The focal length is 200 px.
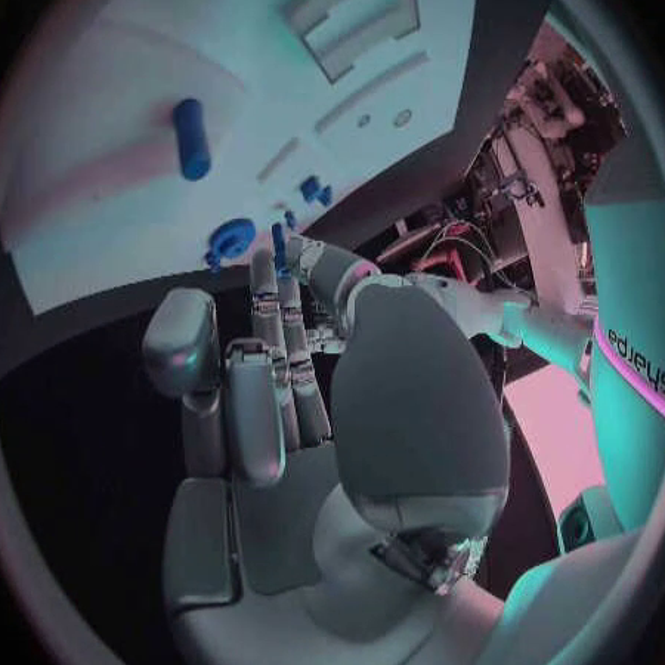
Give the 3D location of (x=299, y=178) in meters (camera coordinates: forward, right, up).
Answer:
(0.195, -0.038, 0.139)

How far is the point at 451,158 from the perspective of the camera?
0.302 m

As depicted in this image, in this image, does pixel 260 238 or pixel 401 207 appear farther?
pixel 401 207

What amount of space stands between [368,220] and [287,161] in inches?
14.49

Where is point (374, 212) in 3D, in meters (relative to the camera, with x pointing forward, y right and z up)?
(0.448, 0.104, 0.238)

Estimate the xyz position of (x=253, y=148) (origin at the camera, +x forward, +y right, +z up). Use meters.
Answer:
(0.129, -0.066, 0.121)

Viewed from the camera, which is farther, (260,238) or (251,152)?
(260,238)

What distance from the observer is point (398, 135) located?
18.6 centimetres

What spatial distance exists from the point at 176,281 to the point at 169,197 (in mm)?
154

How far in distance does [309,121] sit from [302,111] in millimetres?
14

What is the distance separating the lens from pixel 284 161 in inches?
6.36

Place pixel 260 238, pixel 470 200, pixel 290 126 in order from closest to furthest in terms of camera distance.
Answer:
1. pixel 290 126
2. pixel 260 238
3. pixel 470 200

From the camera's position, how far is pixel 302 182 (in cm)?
20.4

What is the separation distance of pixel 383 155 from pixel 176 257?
0.943ft

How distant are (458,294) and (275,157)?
1.186ft

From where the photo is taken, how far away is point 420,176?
0.339 m

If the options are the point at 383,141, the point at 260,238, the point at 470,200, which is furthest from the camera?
the point at 470,200

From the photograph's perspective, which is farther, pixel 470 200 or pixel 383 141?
pixel 470 200

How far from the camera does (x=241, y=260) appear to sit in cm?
31.6

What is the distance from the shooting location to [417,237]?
1454 mm

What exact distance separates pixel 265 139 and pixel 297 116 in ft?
0.101

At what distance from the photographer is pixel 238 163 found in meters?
0.133

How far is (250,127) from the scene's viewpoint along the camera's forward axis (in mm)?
109
